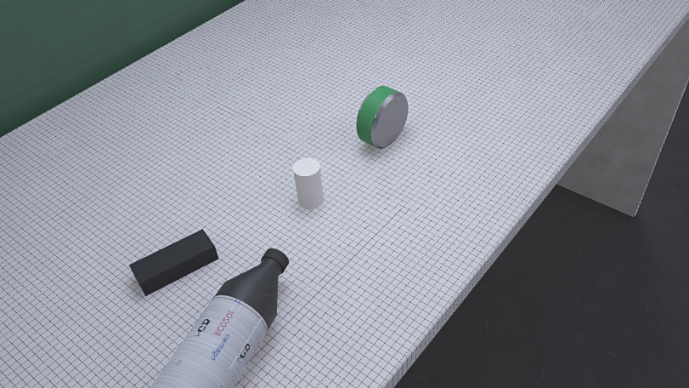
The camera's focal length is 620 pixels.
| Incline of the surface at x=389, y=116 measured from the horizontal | 90 degrees |
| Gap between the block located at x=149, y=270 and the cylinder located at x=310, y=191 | 12.8 cm |
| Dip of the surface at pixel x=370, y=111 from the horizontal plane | 44 degrees |
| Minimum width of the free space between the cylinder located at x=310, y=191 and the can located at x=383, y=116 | 9.6 cm |
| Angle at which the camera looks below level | 44 degrees |
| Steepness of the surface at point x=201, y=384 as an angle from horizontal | 37 degrees |
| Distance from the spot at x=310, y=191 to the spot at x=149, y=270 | 21.6 cm |
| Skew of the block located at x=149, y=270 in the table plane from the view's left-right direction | 34 degrees |
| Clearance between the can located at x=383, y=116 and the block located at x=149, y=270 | 25.2 cm |
